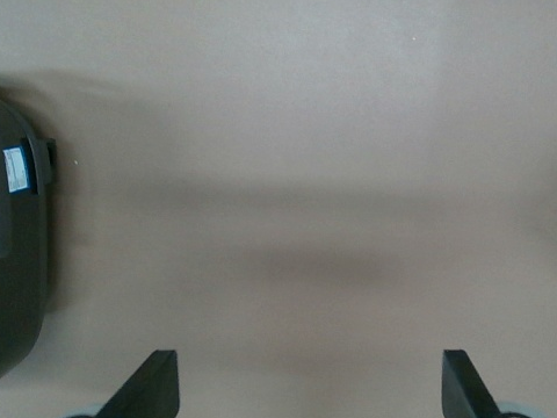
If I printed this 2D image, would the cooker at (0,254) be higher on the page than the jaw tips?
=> yes
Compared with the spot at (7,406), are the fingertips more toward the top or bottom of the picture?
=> top
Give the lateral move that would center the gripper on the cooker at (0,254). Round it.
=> 32 cm to the left
